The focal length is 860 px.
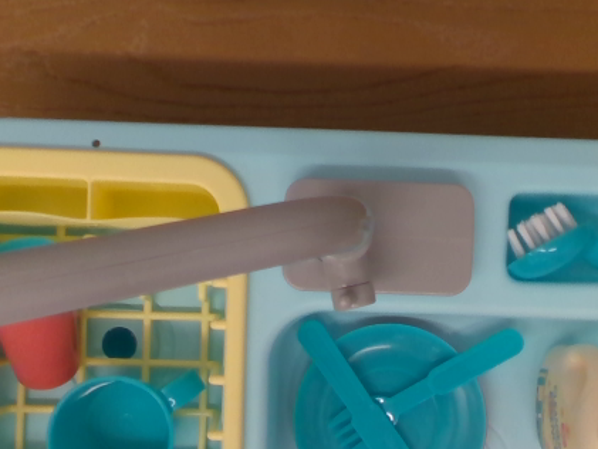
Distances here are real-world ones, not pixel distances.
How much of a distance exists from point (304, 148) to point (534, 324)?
15.8 cm

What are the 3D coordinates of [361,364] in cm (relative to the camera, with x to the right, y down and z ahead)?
(3.2, 7.2, 44.1)

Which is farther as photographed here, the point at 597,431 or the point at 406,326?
the point at 406,326

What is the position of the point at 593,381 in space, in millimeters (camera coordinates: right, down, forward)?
(130, 69, 380)

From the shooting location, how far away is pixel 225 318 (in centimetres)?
38.8

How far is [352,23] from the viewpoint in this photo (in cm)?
49.7

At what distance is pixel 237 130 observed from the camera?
397 millimetres

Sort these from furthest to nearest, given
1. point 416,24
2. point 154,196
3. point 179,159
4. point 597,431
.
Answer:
1. point 416,24
2. point 154,196
3. point 179,159
4. point 597,431

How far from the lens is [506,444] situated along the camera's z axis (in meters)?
0.447

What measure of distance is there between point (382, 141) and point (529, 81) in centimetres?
14.3

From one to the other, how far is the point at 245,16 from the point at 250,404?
0.227m

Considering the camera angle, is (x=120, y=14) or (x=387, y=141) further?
(x=120, y=14)

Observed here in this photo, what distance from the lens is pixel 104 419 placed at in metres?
0.432

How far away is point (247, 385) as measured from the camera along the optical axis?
0.388m

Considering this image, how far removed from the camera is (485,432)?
1.430 ft

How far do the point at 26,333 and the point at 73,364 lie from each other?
3.3 cm

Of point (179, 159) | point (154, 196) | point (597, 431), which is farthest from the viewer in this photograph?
point (154, 196)

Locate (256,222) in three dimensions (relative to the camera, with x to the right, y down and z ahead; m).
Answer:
(-0.011, -0.001, 0.231)

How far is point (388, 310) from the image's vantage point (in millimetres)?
394

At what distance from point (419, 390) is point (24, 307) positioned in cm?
26.9

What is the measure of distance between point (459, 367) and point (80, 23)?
28.4 cm

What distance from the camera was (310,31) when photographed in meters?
0.497

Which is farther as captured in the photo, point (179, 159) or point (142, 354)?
point (142, 354)
